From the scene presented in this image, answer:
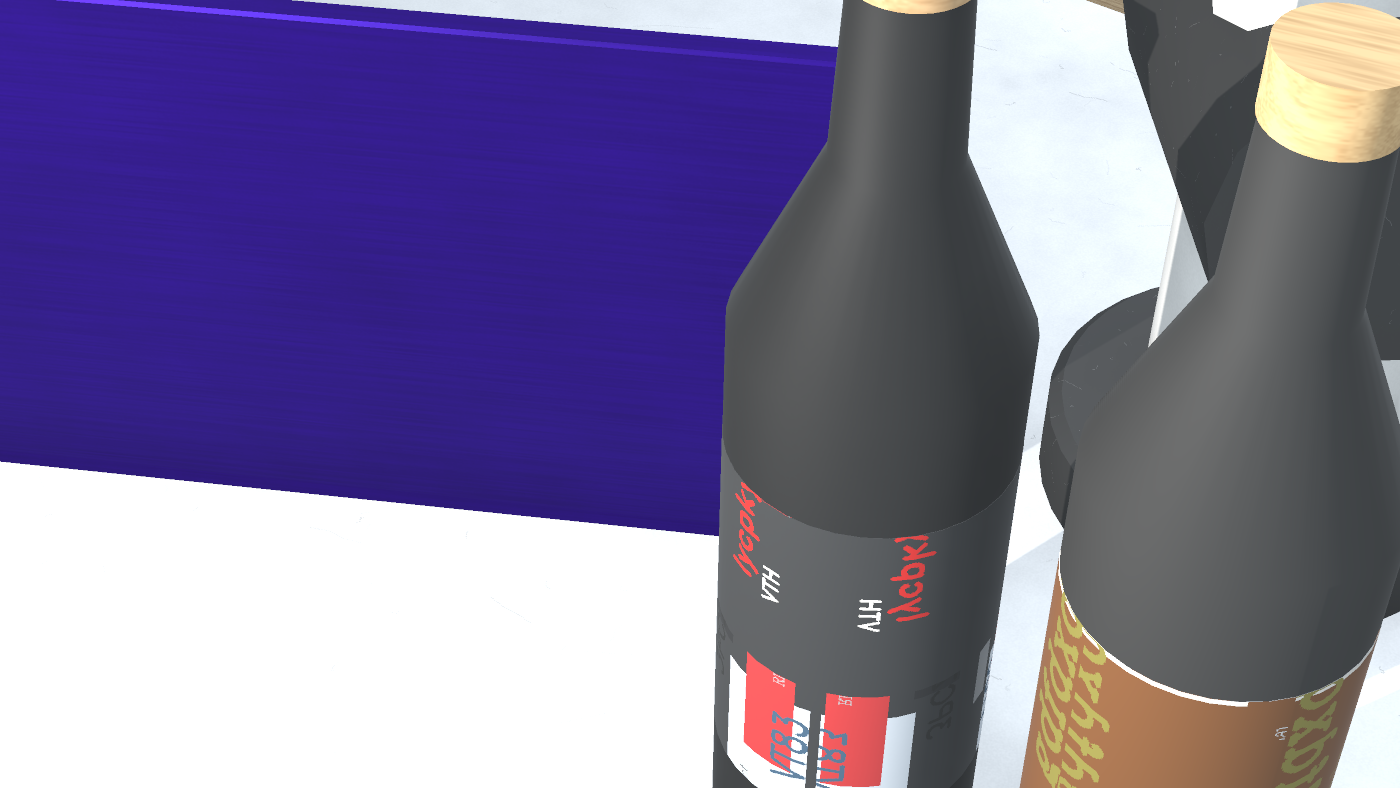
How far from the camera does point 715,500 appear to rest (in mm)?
756

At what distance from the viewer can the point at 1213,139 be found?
64.0cm

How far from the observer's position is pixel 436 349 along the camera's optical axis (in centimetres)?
71.8

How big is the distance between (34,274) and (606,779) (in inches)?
9.12

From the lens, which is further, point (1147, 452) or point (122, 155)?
point (122, 155)

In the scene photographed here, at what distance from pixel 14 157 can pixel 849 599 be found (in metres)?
0.281

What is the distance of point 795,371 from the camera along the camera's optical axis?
1.784 ft

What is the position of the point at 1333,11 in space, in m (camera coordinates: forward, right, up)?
(0.464, 0.125, 0.075)

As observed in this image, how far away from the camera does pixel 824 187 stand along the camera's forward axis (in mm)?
532

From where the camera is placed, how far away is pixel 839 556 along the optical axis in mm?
571

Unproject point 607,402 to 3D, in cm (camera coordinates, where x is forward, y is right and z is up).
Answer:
(72.6, -2.9, -0.3)

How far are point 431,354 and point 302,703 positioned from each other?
0.114 meters

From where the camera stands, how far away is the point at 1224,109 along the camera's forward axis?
2.089 feet

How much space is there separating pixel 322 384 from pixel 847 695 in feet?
0.723

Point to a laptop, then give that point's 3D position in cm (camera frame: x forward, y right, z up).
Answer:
(386, 249), at (68.7, -9.2, 4.2)

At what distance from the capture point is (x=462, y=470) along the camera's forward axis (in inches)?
29.98

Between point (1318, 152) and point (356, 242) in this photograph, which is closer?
point (1318, 152)

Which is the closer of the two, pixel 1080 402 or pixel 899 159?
pixel 899 159
